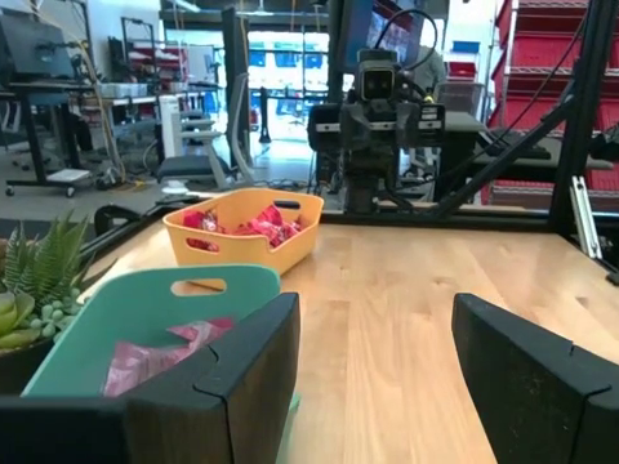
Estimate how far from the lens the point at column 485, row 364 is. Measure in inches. ~3.5 in.
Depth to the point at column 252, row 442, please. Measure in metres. ~0.067 m.
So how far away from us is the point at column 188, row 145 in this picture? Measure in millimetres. ~3740 mm.
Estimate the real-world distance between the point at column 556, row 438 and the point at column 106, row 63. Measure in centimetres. ~490.5 cm.
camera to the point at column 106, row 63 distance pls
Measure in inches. ~166.4 in.
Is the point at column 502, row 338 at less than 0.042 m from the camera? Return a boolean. False
